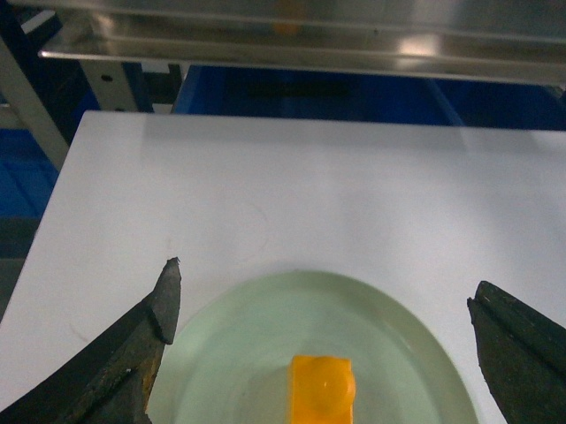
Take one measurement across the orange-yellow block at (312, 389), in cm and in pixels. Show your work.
Real size ≈ 3.2 cm
Endpoints: (288, 389), (355, 389)
Size in the image = 355 - 288 = 67 px
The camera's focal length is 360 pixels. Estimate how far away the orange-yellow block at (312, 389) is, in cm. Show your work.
Depth = focal length × real size / size in the image = 360 × 3.2 / 67 = 17.2 cm
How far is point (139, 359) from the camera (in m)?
0.080
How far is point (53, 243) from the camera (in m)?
0.257
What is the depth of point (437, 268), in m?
0.270
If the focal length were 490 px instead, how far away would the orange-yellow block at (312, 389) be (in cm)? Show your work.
Depth = focal length × real size / size in the image = 490 × 3.2 / 67 = 23.4 cm
